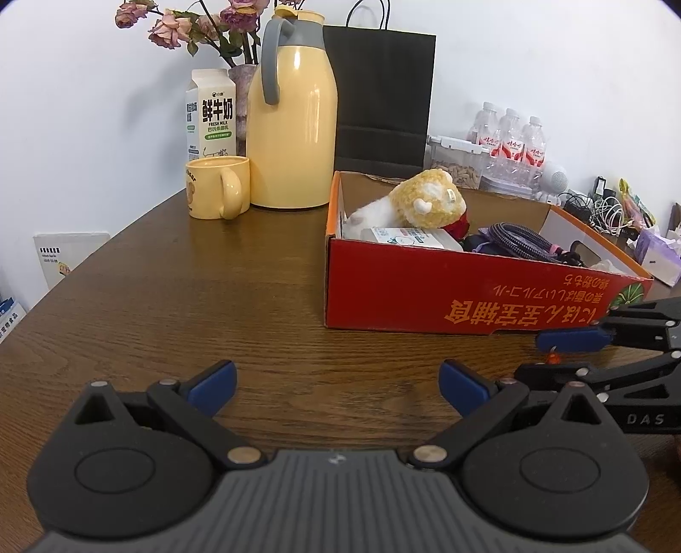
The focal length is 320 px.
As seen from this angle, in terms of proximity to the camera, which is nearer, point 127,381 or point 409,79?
point 127,381

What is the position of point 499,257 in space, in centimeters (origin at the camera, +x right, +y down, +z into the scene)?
(10.7, -1.7, 19.2)

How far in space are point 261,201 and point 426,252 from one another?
33.0 cm

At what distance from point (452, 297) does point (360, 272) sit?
68mm

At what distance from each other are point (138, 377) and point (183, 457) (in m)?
0.155

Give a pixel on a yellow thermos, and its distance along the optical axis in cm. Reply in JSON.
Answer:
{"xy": [294, 128], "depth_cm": 40.2}

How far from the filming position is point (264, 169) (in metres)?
0.432

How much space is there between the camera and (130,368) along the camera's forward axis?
177 millimetres

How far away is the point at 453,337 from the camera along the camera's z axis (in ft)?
0.755

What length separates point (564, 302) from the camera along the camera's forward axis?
0.213 m

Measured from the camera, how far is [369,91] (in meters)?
0.498

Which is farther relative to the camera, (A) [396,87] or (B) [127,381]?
(A) [396,87]

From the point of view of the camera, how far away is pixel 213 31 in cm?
41.2

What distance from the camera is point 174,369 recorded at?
18.3cm

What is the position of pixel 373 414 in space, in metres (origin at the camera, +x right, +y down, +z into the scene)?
(0.019, 0.074, 0.169)

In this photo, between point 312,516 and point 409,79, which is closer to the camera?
point 312,516

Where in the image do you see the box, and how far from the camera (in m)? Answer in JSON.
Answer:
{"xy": [426, 289], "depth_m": 0.208}

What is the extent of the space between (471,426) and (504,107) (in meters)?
0.763

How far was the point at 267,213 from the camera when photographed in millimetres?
446
